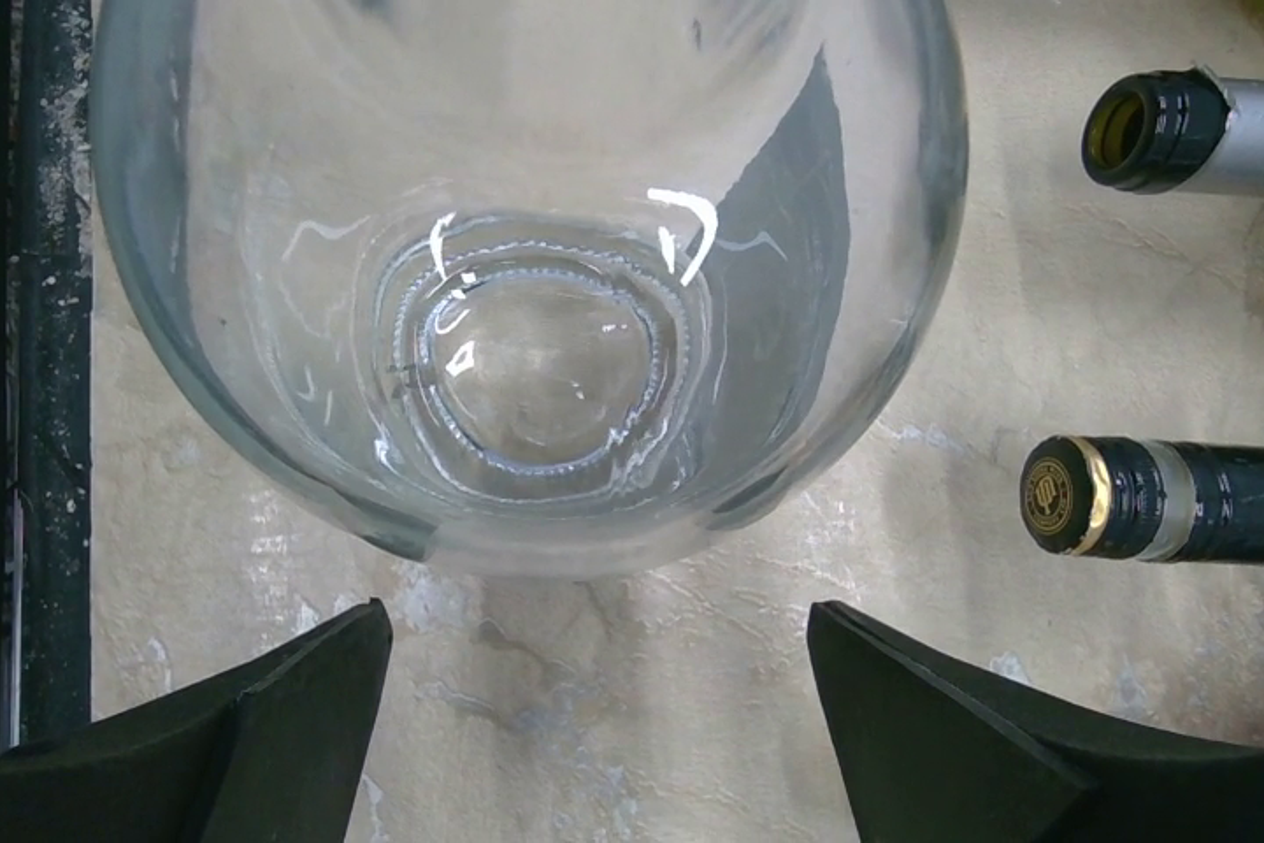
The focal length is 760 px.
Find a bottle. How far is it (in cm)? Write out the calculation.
Pixel: (1194, 132)
Opposite edges: (1210, 191), (1216, 75)
Size in pixels = sqrt((1216 - 1210)^2 + (191 - 75)^2) = 116 px
Real size: about 2.7 cm
Distance = focal length * real size / size in pixels = 760 * 2.7 / 116 = 17.7 cm
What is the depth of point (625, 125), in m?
0.214
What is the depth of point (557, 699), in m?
0.205
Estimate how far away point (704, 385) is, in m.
0.205
